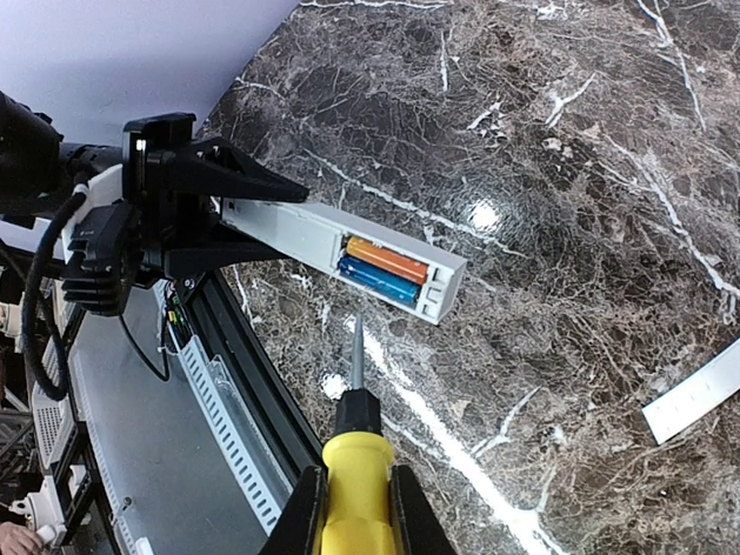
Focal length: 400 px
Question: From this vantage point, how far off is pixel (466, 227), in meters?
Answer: 0.323 m

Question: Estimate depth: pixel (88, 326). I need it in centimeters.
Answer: 69.2 cm

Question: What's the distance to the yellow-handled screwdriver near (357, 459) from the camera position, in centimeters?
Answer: 9.2 cm

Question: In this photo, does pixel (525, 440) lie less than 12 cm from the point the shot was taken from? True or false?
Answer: False

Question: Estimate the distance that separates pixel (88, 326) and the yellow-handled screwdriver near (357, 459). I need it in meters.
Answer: 0.835 m

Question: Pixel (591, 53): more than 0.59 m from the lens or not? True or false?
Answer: False

